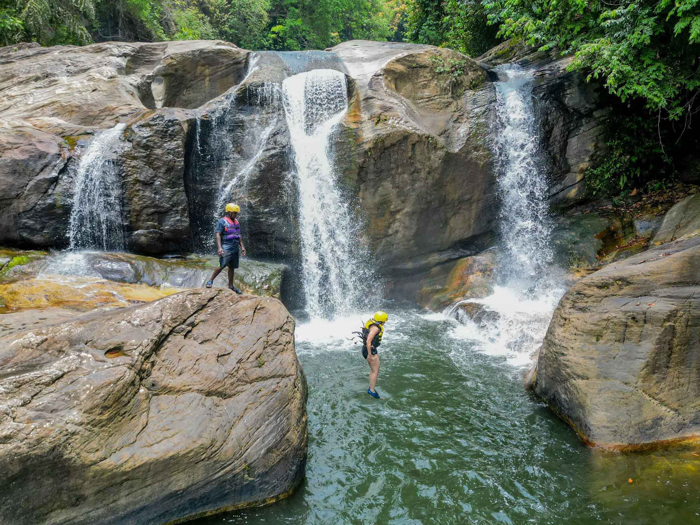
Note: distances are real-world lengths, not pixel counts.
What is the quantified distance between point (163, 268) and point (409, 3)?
1714cm

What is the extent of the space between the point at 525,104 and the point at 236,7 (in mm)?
20343

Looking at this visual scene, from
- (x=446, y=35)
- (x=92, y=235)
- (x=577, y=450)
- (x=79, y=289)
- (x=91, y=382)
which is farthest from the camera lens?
(x=446, y=35)

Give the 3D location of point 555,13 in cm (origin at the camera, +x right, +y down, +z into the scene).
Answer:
(489, -591, 1056)

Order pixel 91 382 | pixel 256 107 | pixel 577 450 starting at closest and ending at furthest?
1. pixel 91 382
2. pixel 577 450
3. pixel 256 107

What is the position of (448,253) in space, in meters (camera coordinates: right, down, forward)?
(2.86, -0.25, 13.04)

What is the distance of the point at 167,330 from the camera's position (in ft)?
17.3

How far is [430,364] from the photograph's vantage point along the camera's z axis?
8.63 meters

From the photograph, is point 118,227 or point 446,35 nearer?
point 118,227

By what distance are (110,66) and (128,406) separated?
13.4 meters

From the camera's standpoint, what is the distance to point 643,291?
20.5ft

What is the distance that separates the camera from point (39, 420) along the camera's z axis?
13.2 feet

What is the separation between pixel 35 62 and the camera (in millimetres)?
14112

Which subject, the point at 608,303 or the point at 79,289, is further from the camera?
the point at 79,289

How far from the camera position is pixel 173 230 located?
37.5ft

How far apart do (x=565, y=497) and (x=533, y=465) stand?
589mm

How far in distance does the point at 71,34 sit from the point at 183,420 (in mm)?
18952

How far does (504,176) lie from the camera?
507 inches

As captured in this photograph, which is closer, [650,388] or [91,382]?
[91,382]

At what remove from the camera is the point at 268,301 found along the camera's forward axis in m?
6.31

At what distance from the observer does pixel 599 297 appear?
650 centimetres

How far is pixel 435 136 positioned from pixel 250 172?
5.10 m

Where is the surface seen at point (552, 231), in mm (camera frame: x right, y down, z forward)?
(5668, -854, 12482)
